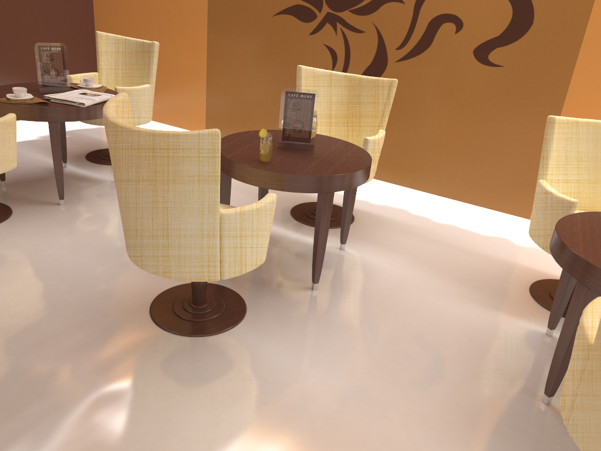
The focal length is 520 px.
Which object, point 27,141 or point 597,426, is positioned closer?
point 597,426

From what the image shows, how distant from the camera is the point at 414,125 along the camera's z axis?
13.5 feet

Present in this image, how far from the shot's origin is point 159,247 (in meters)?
2.11

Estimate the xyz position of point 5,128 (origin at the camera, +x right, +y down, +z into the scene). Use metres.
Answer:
(-1.71, -0.56, 3.01)

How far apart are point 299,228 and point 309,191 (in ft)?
3.43

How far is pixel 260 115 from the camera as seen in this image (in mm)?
4814

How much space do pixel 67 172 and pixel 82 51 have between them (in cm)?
195

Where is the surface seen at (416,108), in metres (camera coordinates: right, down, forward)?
(0.90, -0.91, 4.06)

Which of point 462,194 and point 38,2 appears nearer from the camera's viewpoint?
point 462,194

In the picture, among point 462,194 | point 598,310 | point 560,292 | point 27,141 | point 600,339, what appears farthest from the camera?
point 27,141

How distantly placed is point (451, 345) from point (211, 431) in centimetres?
124

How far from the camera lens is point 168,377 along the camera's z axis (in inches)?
84.4

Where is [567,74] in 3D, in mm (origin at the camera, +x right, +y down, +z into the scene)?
(1784, -1011, 3480)

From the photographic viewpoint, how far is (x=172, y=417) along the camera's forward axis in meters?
1.95

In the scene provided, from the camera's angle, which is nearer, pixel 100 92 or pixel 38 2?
pixel 100 92

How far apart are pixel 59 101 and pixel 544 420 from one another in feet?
10.9

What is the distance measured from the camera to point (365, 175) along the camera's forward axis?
110 inches

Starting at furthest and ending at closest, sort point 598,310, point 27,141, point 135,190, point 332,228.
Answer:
point 27,141
point 332,228
point 135,190
point 598,310

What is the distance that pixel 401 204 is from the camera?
4.22 m

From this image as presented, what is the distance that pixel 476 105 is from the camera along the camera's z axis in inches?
151

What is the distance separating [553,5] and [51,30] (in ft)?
14.6

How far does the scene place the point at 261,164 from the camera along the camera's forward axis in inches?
104

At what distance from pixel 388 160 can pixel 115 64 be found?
2.55 m
